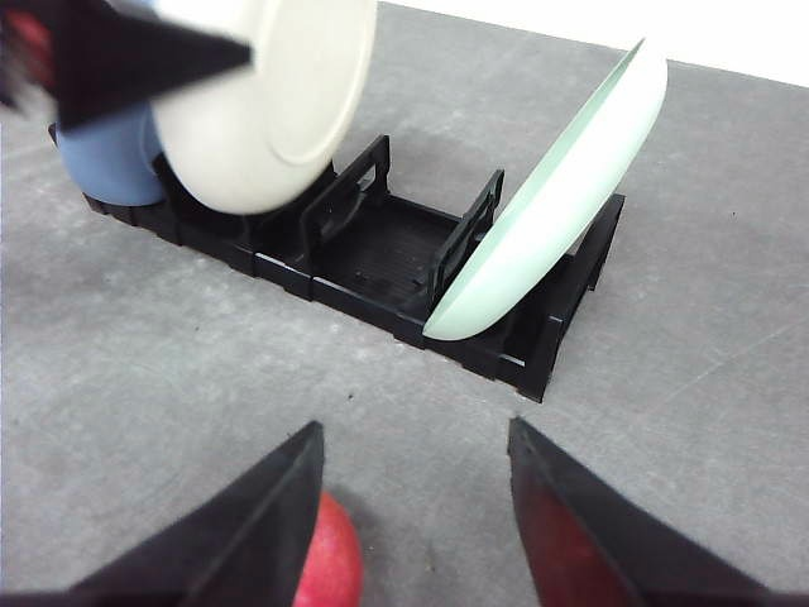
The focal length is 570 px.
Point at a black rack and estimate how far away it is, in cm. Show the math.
Position in the image: (352, 247)
Endpoints: (317, 300), (387, 136)
Span in the image = √((387 − 317)² + (300 − 136)²) = 178 px
Actual span ≈ 13.0 cm
Depth = focal length × actual span / span in the image = 570 × 13.0 / 178 = 41.6 cm
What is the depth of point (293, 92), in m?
0.291
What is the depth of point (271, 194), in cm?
31.8
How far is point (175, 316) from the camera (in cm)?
40.4
